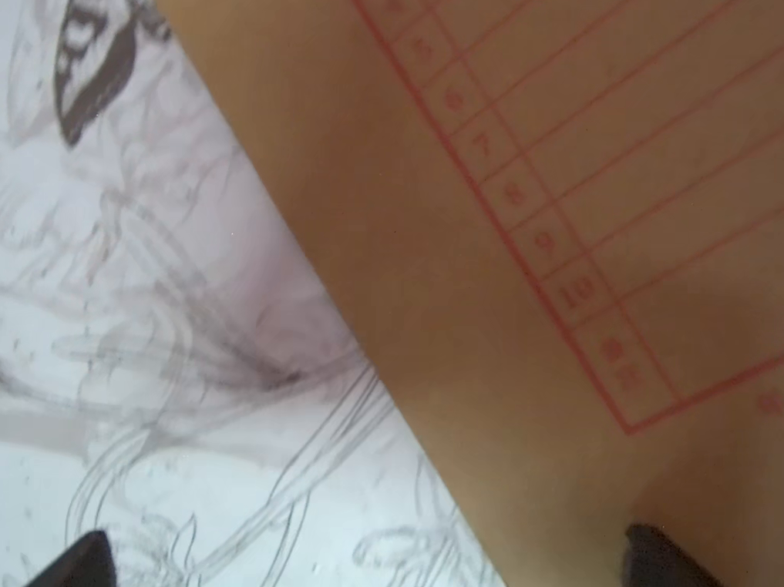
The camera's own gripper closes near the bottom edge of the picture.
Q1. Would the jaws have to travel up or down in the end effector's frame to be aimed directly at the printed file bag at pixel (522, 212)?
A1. up

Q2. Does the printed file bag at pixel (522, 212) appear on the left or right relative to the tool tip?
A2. right

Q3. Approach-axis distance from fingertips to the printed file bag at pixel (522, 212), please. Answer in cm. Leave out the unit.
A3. 2.8

